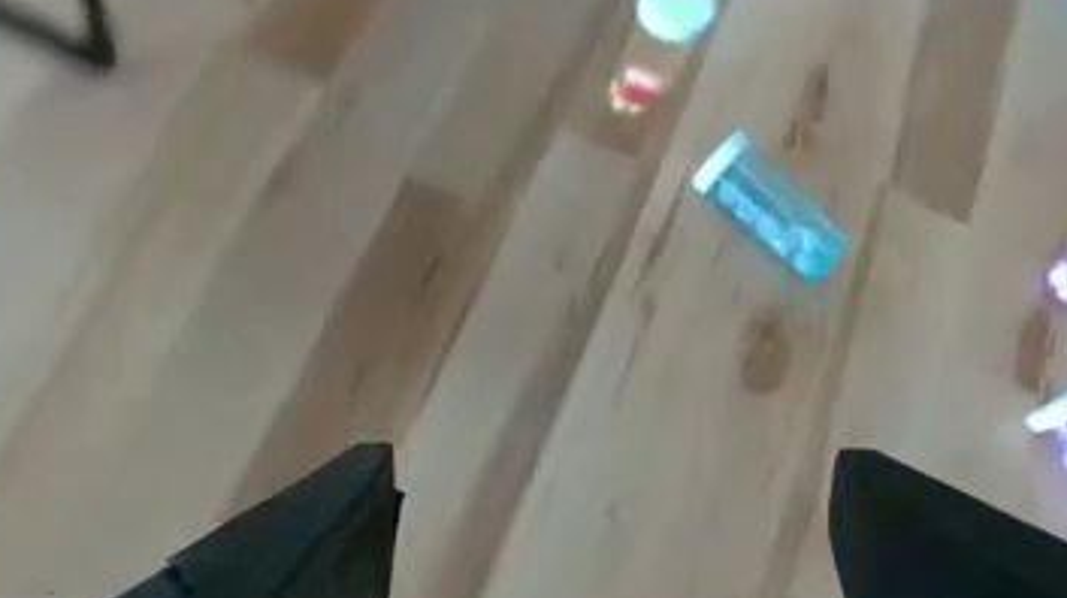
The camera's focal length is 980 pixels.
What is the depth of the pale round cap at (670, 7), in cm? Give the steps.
True size ≈ 2.9 cm
Opposite edges: (636, 7), (714, 7)
Apparent size = 714 - 636 = 78 px
Distance from the camera = focal length × true size / apparent size = 980 × 2.9 / 78 = 36.4 cm
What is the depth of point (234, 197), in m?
0.352
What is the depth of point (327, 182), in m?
0.362
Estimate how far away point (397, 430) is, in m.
0.332
